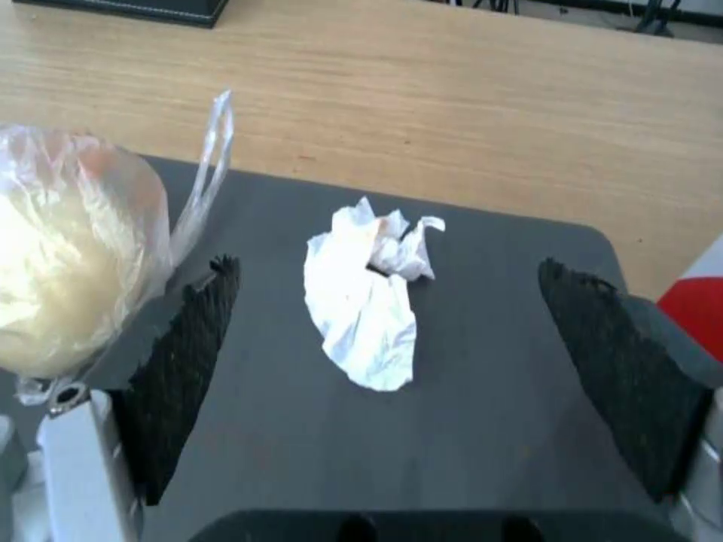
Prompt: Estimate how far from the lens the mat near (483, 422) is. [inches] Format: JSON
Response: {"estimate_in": 7.4}

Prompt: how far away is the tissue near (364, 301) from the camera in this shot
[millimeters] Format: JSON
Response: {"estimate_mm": 181}

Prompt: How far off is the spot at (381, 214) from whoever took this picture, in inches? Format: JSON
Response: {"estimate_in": 9.8}

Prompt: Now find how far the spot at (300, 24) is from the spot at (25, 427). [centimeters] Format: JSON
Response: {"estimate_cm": 34.4}

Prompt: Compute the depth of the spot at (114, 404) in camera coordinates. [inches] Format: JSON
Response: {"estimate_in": 2.7}

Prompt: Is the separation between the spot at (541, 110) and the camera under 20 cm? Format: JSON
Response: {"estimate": false}

